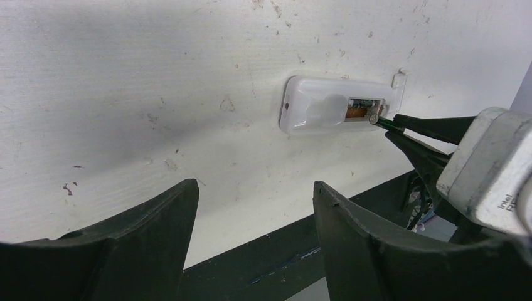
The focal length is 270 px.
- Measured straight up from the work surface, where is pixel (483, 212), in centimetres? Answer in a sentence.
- Its height is 15.7 cm.
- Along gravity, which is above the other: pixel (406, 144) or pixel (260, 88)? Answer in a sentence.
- Pixel (406, 144) is higher.
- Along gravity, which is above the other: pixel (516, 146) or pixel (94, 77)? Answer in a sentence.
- It's pixel (516, 146).
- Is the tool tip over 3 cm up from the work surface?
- Yes.
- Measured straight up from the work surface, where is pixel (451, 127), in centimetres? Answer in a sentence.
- Its height is 10.3 cm.
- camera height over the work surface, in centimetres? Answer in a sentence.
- The camera is at 17.7 cm.
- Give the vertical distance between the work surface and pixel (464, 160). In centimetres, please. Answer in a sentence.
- Its height is 14.2 cm.
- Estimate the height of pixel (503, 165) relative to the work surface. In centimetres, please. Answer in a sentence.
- Its height is 15.5 cm.
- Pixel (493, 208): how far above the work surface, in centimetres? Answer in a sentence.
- Its height is 15.8 cm.
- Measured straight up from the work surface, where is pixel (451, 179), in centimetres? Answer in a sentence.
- Its height is 14.1 cm.
